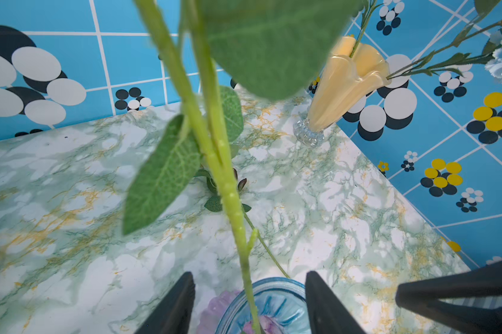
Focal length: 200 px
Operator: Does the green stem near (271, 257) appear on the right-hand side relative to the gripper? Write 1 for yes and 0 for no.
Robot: 1
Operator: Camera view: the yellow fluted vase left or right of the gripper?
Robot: Right
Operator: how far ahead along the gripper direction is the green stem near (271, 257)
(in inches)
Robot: 8.3 in
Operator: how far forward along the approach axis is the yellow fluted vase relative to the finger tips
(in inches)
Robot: 14.0 in
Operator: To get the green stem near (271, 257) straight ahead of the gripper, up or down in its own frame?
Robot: Down
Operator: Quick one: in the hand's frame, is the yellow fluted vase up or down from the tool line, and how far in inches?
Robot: 2.3 in up
